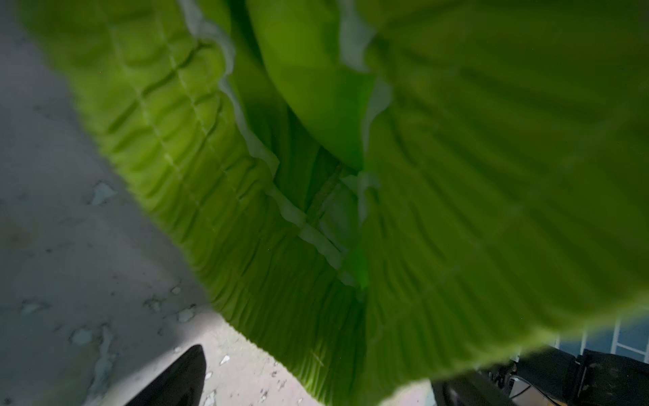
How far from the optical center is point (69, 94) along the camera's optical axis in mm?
73

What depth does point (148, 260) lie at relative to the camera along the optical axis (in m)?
0.091

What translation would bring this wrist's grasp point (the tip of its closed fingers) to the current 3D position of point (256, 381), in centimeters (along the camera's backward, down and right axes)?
(-3.2, 3.3, -3.3)

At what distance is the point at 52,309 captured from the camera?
78 mm

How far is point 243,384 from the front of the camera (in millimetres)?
122

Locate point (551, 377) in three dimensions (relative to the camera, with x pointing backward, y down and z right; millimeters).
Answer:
(-316, 204, 328)

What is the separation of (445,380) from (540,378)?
1.316ft

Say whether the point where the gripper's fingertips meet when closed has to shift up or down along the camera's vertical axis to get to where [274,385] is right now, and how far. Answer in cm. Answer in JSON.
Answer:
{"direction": "down", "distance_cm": 4.0}

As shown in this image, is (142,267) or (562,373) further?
(562,373)

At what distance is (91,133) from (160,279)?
0.179 ft

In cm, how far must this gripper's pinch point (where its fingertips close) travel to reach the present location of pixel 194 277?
5.9

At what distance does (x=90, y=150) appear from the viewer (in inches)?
3.09

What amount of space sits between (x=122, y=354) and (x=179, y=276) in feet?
0.110

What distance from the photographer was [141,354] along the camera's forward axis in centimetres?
9.4

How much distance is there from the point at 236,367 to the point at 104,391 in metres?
0.052

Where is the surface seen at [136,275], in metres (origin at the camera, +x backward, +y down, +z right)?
(-0.090, 0.021, -0.071)

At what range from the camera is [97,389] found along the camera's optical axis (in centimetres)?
8.7

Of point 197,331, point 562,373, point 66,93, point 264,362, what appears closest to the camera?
point 66,93

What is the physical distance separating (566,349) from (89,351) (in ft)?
1.692

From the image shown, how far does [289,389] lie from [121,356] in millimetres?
92

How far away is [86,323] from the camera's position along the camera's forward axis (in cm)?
8.3

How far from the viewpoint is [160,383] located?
71 mm

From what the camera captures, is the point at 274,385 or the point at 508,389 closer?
the point at 274,385

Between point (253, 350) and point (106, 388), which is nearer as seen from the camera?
point (106, 388)

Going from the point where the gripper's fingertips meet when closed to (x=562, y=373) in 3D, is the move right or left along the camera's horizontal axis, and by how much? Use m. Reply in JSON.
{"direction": "right", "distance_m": 0.337}

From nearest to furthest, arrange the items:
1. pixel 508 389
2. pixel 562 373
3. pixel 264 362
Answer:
pixel 264 362
pixel 562 373
pixel 508 389

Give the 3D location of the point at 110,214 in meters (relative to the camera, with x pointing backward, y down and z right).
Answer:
(-0.083, -0.002, -0.076)
